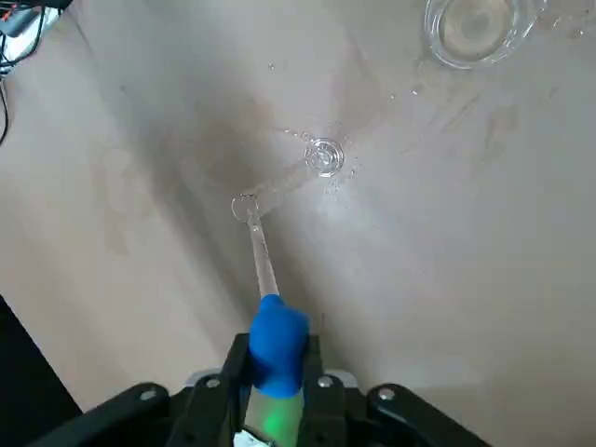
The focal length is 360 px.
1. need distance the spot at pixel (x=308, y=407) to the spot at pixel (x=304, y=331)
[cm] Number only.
4.7
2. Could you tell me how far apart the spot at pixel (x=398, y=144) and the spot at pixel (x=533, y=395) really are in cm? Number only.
44.9
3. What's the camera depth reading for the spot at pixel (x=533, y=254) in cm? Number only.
48.9
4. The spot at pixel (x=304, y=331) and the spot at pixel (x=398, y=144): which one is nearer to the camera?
spot at pixel (x=304, y=331)
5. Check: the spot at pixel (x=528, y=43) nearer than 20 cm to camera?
no
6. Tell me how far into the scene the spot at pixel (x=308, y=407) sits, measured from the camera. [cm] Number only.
9.6
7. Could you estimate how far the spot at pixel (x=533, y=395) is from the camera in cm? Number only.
56.4
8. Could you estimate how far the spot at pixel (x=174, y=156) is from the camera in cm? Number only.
66.3
